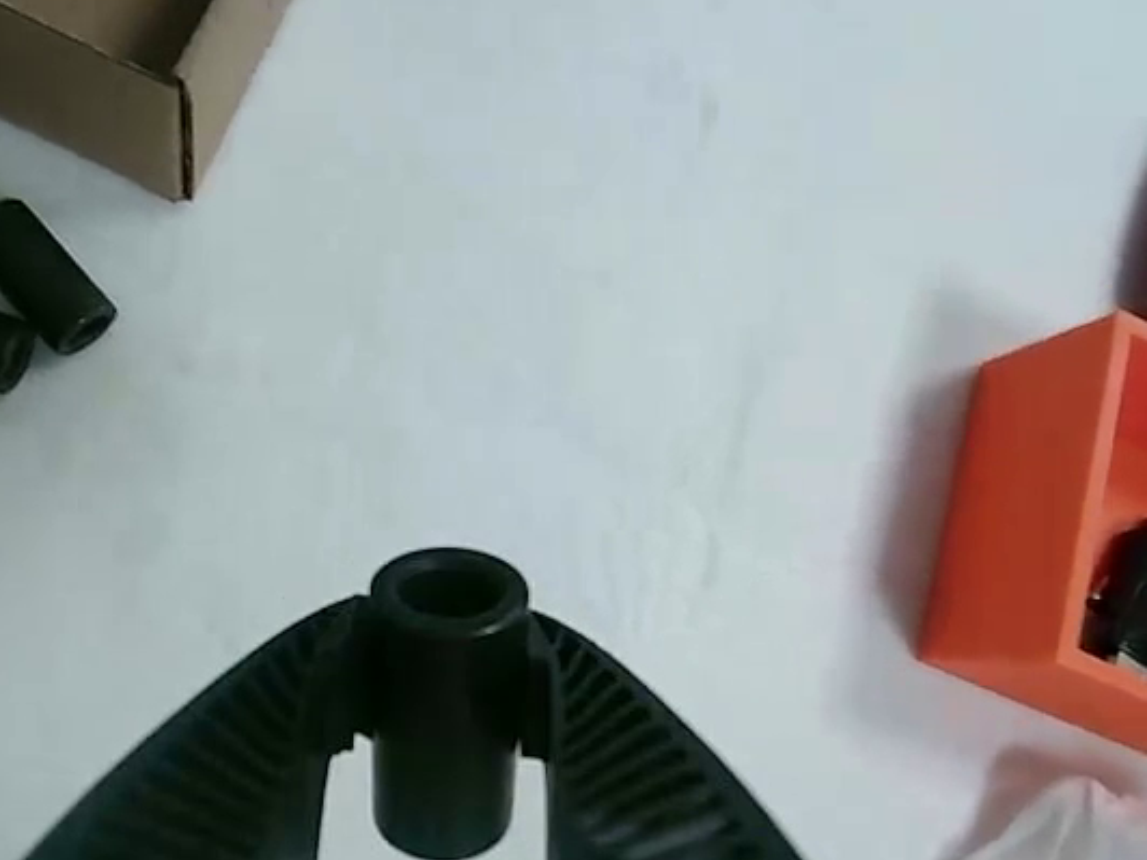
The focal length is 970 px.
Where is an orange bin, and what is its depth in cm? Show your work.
Pixel: (1053, 453)
Opposite edges: (1032, 345), (1032, 705)
Apparent span = 705 − 345 = 360 px
Real span ≈ 10.4 cm
Depth = focal length × real span / apparent span = 970 × 10.4 / 360 = 28.0 cm
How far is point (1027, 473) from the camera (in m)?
0.270
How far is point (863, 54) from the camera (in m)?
0.315
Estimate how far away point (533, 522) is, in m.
0.261
